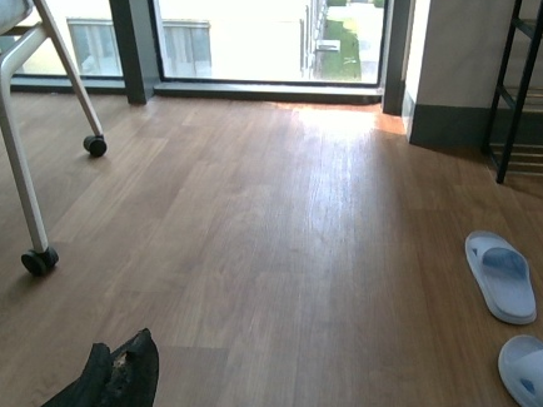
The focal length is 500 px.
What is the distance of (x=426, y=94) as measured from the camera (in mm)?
1370

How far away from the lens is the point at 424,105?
4.583ft

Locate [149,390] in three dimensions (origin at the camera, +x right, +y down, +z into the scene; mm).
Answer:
(-23, 35, 94)

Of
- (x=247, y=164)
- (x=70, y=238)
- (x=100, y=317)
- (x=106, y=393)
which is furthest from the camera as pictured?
(x=247, y=164)

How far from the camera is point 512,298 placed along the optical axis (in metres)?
0.797

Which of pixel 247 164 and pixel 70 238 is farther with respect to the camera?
pixel 247 164

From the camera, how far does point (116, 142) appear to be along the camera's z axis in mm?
1538

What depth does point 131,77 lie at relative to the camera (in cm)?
176.2

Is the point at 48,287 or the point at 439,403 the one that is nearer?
the point at 439,403

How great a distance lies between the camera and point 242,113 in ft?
5.757

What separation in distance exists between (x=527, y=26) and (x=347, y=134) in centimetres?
58.3

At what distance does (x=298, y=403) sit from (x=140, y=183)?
0.787 m

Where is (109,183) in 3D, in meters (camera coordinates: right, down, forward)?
(-0.404, -0.048, 1.294)

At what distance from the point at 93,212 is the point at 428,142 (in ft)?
3.016

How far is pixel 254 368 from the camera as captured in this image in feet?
2.394

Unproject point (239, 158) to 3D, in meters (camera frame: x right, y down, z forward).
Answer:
(-0.087, -0.124, 1.421)

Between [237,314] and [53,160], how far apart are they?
33.80 inches

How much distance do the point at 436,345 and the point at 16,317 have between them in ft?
2.278

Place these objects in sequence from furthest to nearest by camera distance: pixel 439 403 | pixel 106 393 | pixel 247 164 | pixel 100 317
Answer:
pixel 247 164 → pixel 100 317 → pixel 439 403 → pixel 106 393

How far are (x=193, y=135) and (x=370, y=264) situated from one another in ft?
2.703

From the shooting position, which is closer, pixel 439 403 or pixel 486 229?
pixel 439 403

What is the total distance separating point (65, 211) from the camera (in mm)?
1174

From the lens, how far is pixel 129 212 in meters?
1.160
